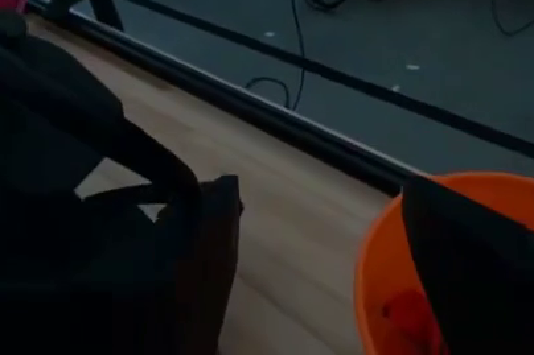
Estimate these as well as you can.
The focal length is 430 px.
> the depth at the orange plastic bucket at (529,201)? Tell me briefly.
Its depth is about 9.1 inches.
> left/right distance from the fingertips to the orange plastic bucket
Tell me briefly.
That's 4.7 inches to the right.
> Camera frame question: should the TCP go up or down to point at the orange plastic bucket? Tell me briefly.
Go down.
